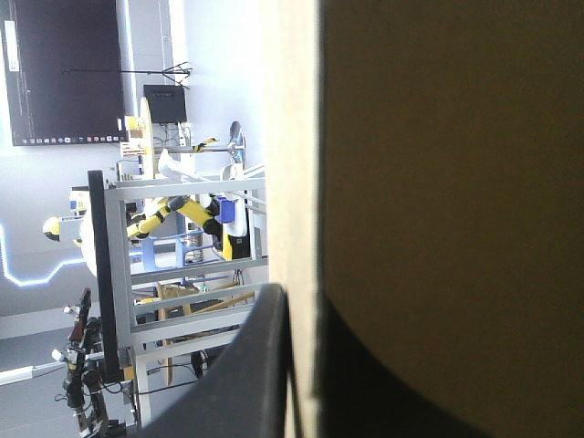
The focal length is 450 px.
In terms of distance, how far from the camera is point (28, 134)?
203.19 inches

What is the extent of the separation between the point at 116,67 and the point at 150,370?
4.228 metres

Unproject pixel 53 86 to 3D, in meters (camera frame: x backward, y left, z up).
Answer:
(-5.221, 2.692, 1.267)

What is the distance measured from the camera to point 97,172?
176.1 cm

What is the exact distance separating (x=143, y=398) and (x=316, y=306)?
220.8 centimetres

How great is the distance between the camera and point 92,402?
2024 mm

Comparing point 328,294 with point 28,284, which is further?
point 28,284

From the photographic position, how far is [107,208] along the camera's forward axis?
181.0 cm

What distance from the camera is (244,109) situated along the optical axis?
11.090ft

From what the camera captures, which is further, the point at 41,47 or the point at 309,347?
the point at 41,47

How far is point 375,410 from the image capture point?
64 millimetres

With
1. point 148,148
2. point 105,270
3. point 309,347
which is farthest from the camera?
point 148,148

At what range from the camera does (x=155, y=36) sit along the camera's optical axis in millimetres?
5450

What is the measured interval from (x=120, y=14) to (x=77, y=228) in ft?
10.367

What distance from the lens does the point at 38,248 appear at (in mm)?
5123

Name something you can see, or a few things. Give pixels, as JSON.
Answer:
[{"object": "board", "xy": [438, 182]}]

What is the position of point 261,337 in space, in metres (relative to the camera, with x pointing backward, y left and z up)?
(-0.088, 0.005, -0.027)

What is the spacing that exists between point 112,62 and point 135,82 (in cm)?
33.5
